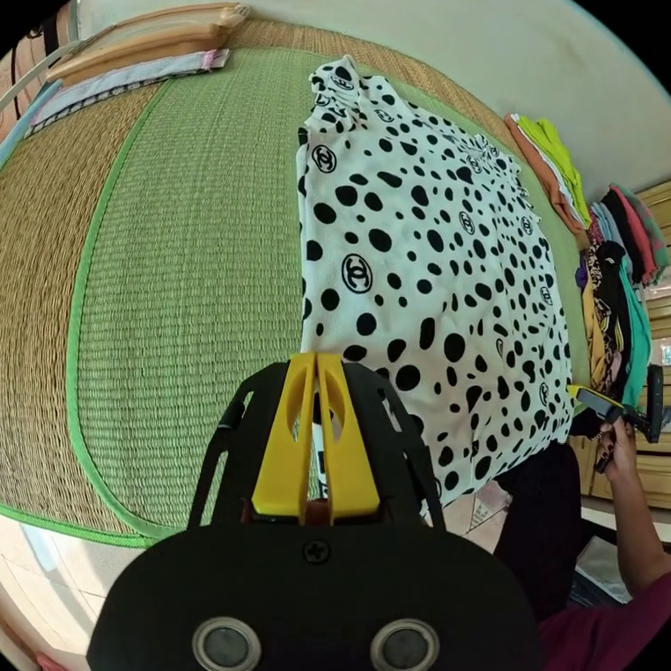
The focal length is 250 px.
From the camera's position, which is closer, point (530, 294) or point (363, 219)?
point (363, 219)

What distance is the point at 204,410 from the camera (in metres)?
0.14

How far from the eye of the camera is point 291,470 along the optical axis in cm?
6.5

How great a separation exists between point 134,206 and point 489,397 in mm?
385

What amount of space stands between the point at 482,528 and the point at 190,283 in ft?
4.79

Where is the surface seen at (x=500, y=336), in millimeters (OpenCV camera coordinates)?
(206, -3, 272)

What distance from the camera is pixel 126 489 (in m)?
0.11

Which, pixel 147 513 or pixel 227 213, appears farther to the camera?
pixel 227 213

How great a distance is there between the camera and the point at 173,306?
0.498 feet

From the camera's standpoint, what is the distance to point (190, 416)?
0.460ft

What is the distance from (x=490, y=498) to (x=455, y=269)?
1.24 metres

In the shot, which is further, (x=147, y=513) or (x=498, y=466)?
(x=498, y=466)

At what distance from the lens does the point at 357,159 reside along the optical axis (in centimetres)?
23.9

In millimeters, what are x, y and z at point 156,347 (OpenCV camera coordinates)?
(-122, 5, 142)

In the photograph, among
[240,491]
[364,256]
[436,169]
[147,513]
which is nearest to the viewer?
[240,491]

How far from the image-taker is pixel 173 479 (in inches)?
4.92

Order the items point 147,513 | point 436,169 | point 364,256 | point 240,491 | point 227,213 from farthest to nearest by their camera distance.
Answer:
point 436,169 → point 364,256 → point 227,213 → point 147,513 → point 240,491

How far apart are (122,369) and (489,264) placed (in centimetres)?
40.2

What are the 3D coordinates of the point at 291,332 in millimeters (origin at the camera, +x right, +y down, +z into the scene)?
(-32, -3, 178)

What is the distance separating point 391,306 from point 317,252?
0.250 ft

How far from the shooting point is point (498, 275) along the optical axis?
293 mm

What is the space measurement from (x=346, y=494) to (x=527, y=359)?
349 mm

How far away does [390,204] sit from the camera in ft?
0.79
